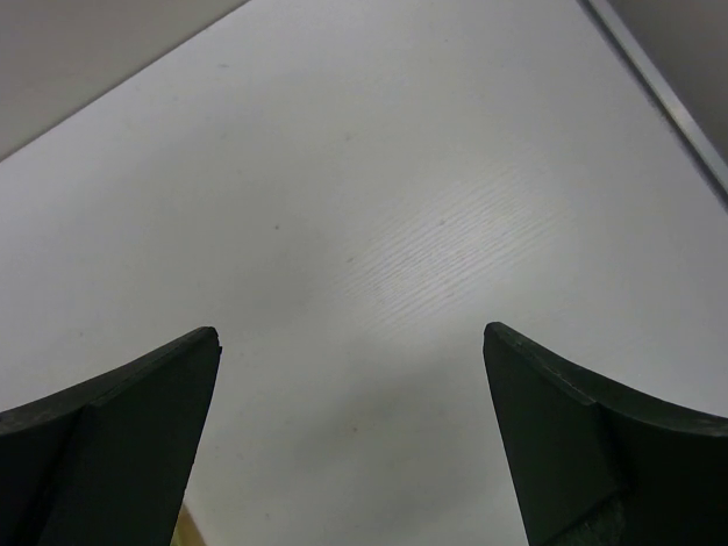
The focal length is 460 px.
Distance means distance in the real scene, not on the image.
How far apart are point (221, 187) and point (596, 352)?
29.0 centimetres

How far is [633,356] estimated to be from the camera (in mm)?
296

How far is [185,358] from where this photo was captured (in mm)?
123

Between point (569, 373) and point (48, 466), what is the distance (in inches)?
3.82

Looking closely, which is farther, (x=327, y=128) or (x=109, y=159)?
(x=109, y=159)

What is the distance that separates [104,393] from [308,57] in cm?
31.9

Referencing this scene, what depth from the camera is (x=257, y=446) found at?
32.5 centimetres

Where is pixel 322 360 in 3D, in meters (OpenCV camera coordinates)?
(-0.029, 0.062, 0.324)

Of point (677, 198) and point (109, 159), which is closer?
point (677, 198)

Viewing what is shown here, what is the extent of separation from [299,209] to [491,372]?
8.98 inches

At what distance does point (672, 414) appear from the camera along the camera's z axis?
0.074 meters

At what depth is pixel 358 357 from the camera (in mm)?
321

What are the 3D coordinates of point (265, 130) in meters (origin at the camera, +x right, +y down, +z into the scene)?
(-0.074, -0.108, 0.347)

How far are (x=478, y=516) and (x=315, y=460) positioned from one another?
115mm

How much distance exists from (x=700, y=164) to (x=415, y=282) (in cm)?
20.7

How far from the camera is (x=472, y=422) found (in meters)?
0.306

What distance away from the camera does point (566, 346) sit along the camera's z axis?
302 mm

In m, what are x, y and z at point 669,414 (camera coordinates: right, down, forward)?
(0.050, 0.023, 0.074)

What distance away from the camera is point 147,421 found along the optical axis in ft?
0.332

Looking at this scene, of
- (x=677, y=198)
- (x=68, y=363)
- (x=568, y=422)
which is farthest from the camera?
(x=68, y=363)

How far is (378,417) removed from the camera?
31.5cm

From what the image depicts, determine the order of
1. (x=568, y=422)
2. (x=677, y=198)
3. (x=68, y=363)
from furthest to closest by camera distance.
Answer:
1. (x=68, y=363)
2. (x=677, y=198)
3. (x=568, y=422)
